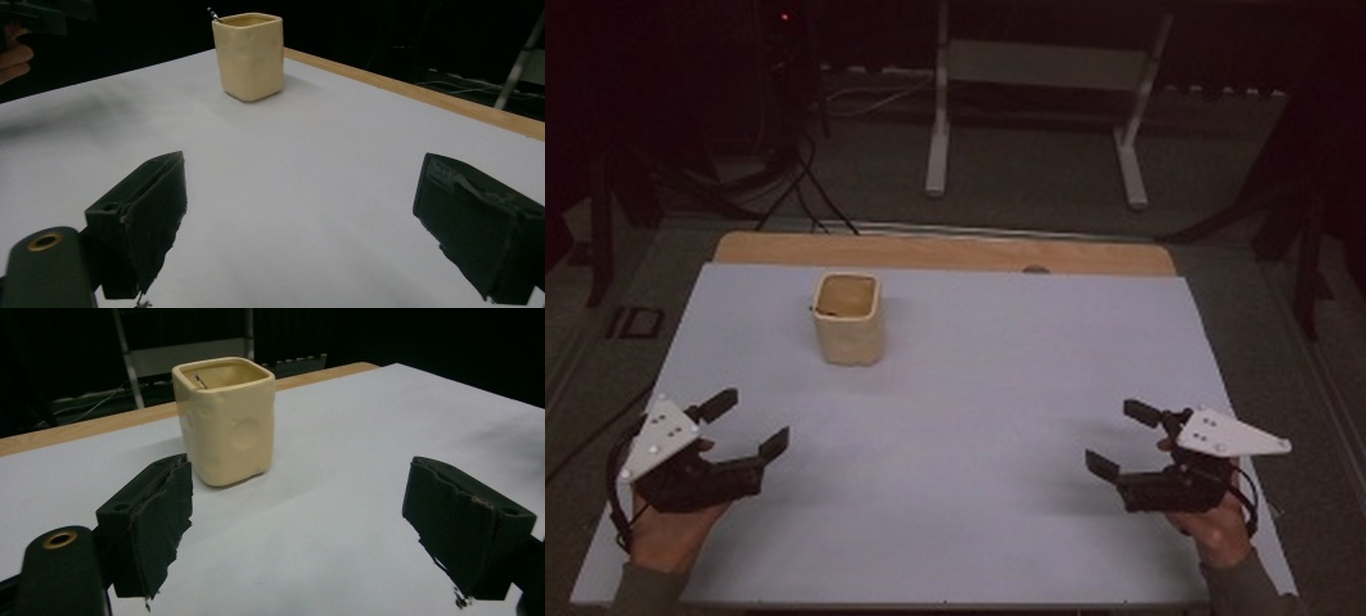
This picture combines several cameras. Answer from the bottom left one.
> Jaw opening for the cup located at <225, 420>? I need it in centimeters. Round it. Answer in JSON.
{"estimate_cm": 10}
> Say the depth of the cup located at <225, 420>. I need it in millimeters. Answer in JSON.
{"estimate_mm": 247}
